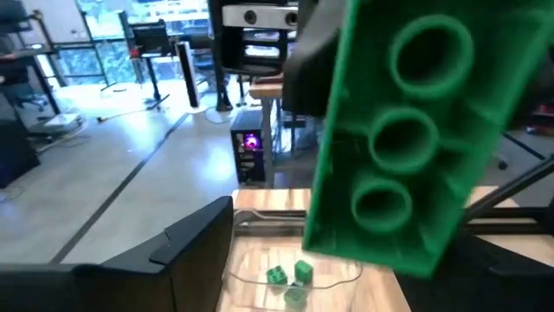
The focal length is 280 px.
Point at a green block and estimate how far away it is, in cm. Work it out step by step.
Location: (303, 268)
Edge pixels: (303, 261), (303, 283)
Apparent size = 283 − 261 = 22 px
True size ≈ 4.1 cm
Depth = focal length × true size ÷ apparent size = 280 × 4.1 ÷ 22 = 52.2 cm
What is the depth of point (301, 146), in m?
2.552
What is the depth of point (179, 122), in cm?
357.7
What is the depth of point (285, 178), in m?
2.315
